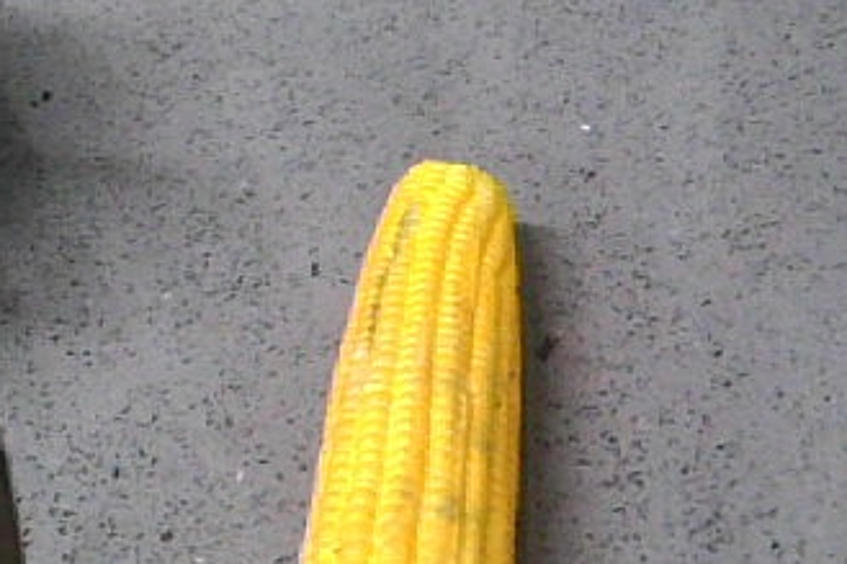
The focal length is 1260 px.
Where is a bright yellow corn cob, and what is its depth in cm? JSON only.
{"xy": [410, 536], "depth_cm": 27.9}
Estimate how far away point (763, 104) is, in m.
0.441
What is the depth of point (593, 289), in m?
0.388
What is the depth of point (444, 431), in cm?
29.9
